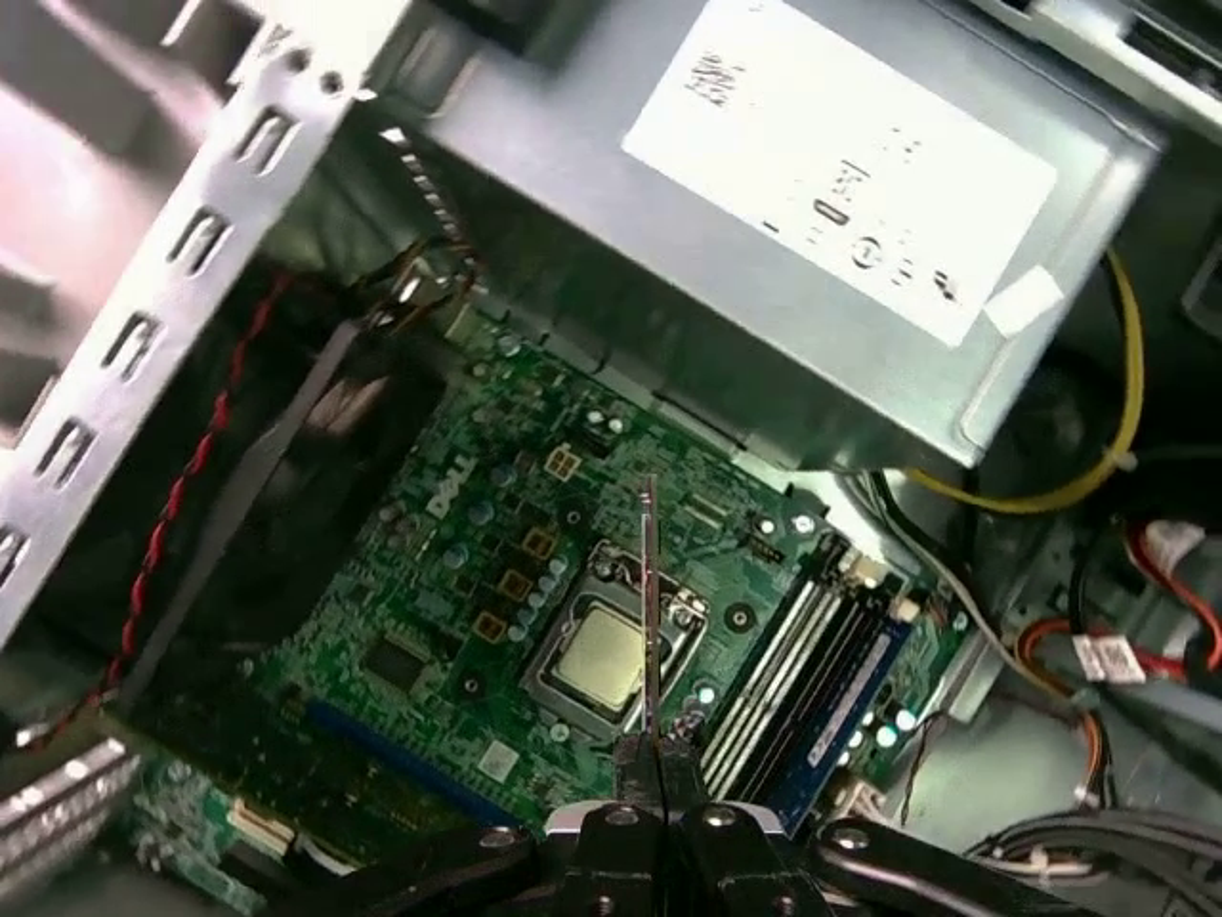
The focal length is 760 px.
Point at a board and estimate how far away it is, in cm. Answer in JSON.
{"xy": [442, 572], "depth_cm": 29.0}
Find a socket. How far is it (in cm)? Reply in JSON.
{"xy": [602, 650], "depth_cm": 28.4}
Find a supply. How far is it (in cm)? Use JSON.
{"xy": [823, 190], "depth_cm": 15.1}
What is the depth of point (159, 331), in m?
0.133
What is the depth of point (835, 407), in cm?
16.7
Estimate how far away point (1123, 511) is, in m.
0.269
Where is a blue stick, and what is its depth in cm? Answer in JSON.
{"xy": [854, 690], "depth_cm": 27.2}
